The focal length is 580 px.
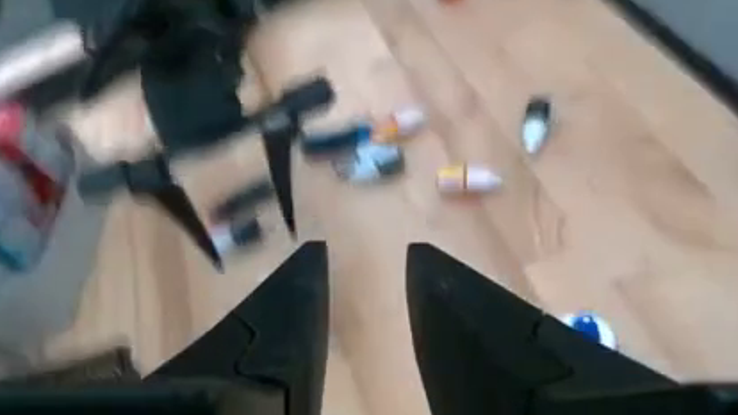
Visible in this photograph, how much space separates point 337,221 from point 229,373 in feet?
1.39

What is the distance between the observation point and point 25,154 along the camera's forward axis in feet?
1.63

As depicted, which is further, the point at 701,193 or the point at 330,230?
the point at 330,230

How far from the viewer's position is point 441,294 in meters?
0.09

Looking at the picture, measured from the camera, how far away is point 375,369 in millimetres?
406

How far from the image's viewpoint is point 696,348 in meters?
0.37

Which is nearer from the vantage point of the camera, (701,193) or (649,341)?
(649,341)

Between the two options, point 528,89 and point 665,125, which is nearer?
point 665,125

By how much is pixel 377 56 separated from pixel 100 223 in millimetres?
325

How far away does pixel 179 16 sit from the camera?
0.35m

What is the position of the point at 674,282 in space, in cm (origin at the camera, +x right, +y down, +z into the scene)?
(19.5, 4.7, 39.0)

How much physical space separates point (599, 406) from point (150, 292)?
0.49 m

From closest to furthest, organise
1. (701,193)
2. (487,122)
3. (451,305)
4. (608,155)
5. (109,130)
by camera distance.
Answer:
1. (451,305)
2. (701,193)
3. (608,155)
4. (487,122)
5. (109,130)

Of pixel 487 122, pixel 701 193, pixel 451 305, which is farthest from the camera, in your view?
pixel 487 122

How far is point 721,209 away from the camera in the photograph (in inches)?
16.15

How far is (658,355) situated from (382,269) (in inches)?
7.38

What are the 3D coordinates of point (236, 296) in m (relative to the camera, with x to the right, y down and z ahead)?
(-0.109, 0.072, 0.469)

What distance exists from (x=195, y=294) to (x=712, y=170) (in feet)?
1.33

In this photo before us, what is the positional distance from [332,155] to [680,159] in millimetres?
274

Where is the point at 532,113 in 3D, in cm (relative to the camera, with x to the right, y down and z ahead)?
(13.0, -7.7, 47.4)

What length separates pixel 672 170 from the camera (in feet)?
1.43

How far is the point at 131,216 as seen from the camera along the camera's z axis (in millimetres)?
551

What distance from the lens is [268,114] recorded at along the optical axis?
390mm
